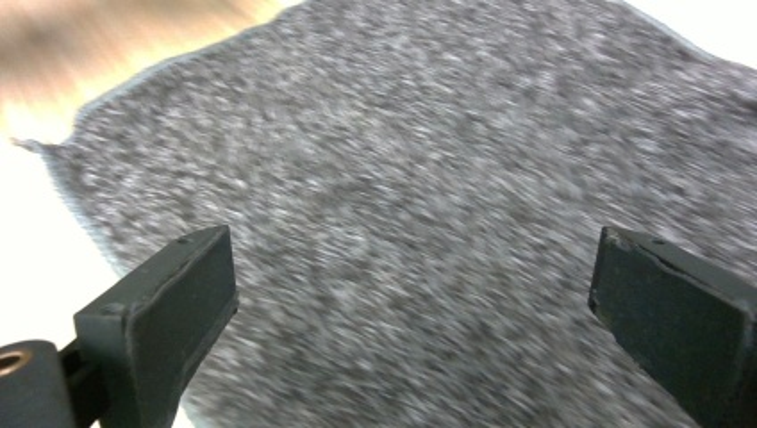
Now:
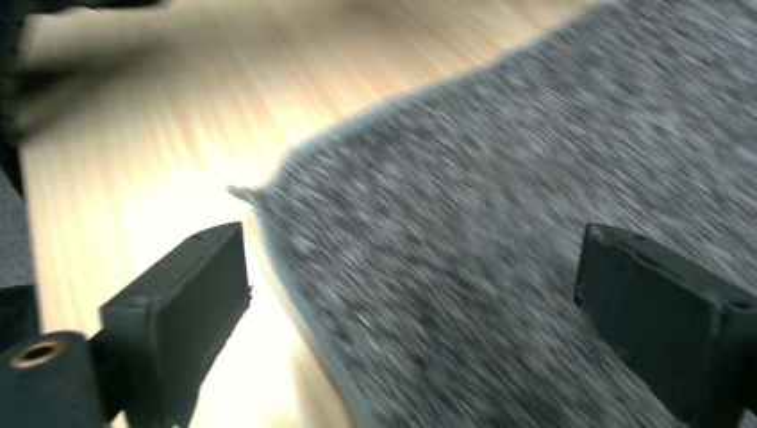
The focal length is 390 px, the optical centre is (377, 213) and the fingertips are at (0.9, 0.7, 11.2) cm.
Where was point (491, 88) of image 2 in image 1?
[265, 38]
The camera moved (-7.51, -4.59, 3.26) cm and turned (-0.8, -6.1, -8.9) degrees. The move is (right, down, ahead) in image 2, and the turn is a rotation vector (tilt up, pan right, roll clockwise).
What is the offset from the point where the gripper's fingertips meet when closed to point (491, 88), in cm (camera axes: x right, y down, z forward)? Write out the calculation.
Same point in image 1: (265, 38)
Lens distortion: small
Corrected for the turn = (265, 38) rotated by (0.8, 6.1, 8.9) degrees = (336, 23)
Parallax in x = 336 - 491 = -155 px
Pixels from centre = 336 - 377 = -41 px
Depth = (focal length * move right - pixels from centre * move ahead) / parallax = (390 * (-7.51) - (-41) * 3.26) / (-155) = (-2928.9 - (-133.66)) / (-155) = -2795.24 / (-155) = 18.0 cm
Right of the camera = (x - centre x) * depth / focal length = (491 - 377) * 18.0 / 390 = 5.3 cm
Down from the camera = (y - centre y) * depth / focal length = (88 - 213) * 18.0 / 390 = -5.8 cm
Offset = (right, down, depth) - fingertips = (5.3, -5.8, 18.0) - (0.9, 0.7, 11.2) = (4.4, -6.5, 6.8) cm
Between the fingers? no
